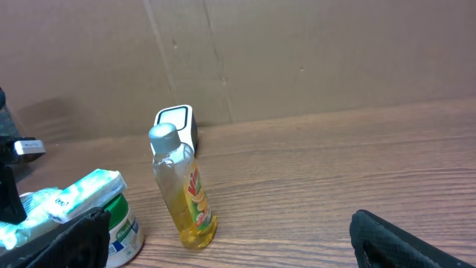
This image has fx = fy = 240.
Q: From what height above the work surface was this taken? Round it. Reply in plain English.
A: The lens's height over the work surface is 0.26 metres.
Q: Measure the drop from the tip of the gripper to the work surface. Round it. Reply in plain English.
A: The tool tip's height over the work surface is 0.18 metres.
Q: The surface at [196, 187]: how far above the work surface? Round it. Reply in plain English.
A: Relative to the work surface, the height of the surface at [196, 187] is 0.09 metres.
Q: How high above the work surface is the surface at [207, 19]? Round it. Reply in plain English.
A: The surface at [207, 19] is 0.26 metres above the work surface.
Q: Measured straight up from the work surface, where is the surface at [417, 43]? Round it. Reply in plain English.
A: Measured up from the work surface, the surface at [417, 43] is at 0.13 metres.
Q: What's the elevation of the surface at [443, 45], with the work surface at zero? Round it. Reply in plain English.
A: The surface at [443, 45] is 0.12 metres above the work surface.
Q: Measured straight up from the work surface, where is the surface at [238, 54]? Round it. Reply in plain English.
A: Measured up from the work surface, the surface at [238, 54] is at 0.17 metres.
